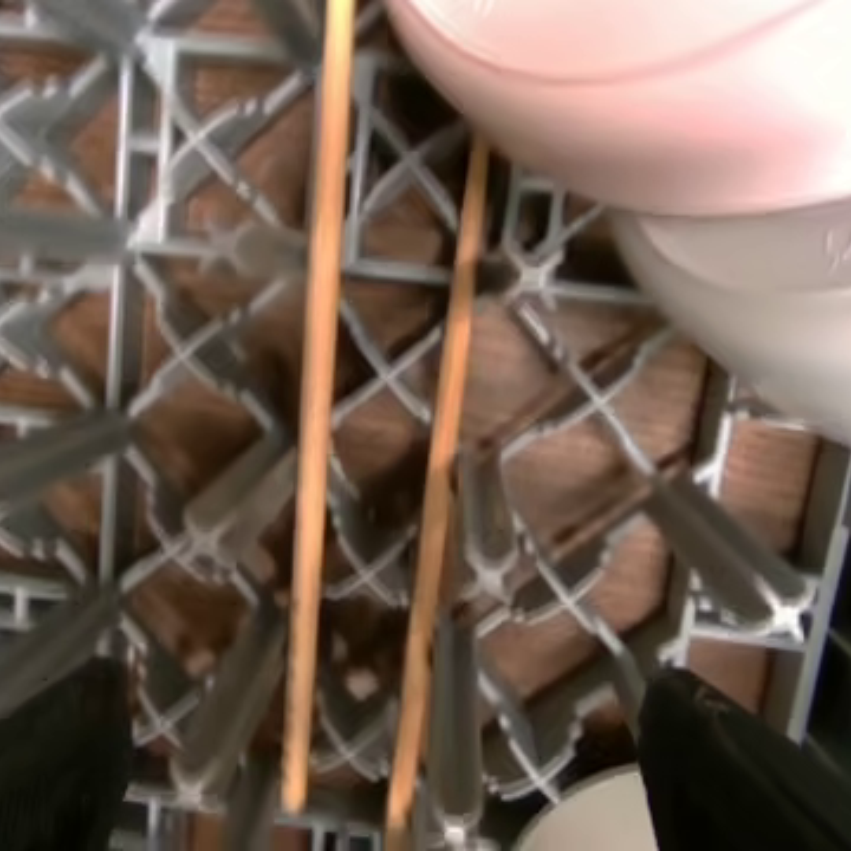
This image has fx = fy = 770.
1. How far does the hand have to reach forward to get level with the thin wooden chopstick at <322, 308>?
9.7 cm
2. Sideways move to line up with the thin wooden chopstick at <322, 308>, please.
left: 1.5 cm
